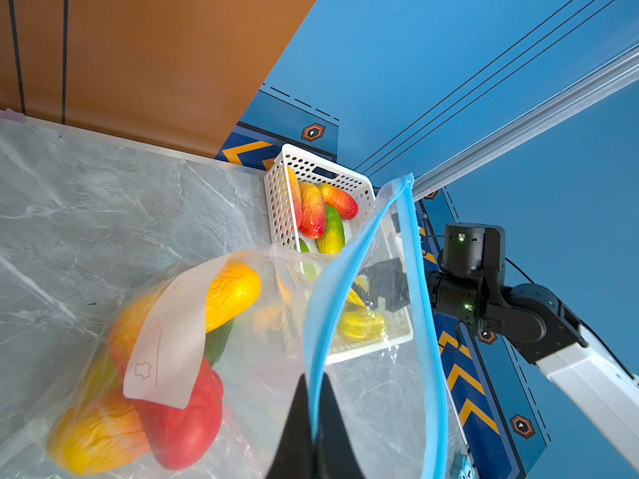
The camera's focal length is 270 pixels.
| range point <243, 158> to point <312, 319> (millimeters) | 471 |
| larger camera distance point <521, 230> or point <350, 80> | point <521, 230> |
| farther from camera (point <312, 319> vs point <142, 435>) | point <142, 435> |
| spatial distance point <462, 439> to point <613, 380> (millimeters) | 489 |
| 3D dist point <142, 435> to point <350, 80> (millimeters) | 466 |
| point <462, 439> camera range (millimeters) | 655 |
